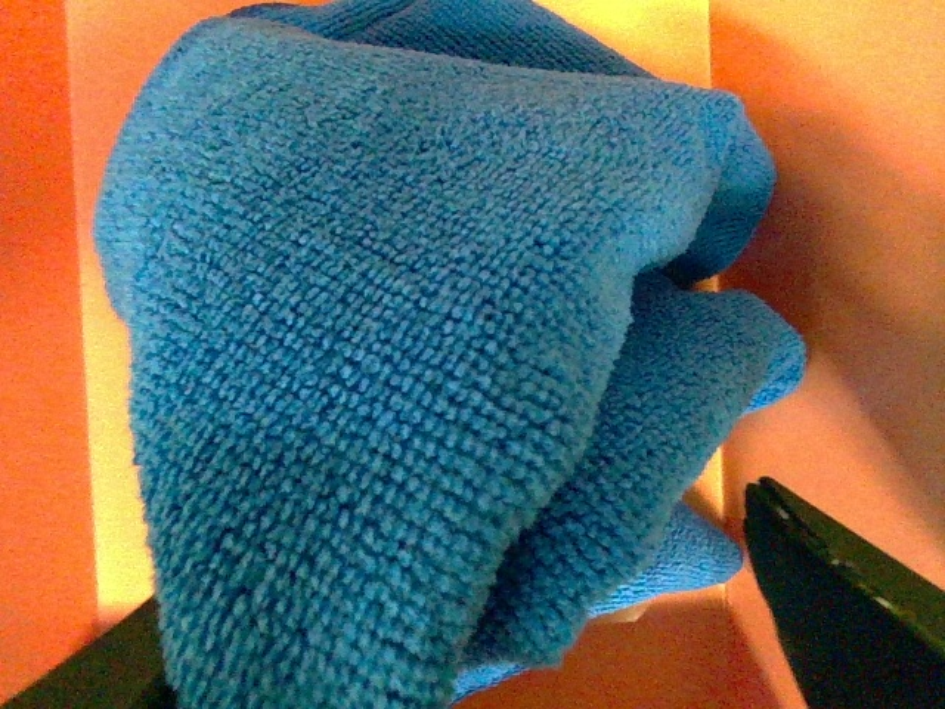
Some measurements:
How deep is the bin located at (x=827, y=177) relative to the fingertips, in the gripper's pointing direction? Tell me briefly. Approx. 6.3 cm.
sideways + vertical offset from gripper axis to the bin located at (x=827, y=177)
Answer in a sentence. Move 7.4 cm to the right and 3.9 cm up.
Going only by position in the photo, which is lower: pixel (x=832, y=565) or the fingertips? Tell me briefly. Pixel (x=832, y=565) is lower in the photo.
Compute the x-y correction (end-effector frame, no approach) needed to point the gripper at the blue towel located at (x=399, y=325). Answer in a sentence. You'd go 1.6 cm to the left and 4.1 cm up.
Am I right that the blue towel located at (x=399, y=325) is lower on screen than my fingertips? No.
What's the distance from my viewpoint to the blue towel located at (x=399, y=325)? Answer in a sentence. The depth is 6.5 cm.
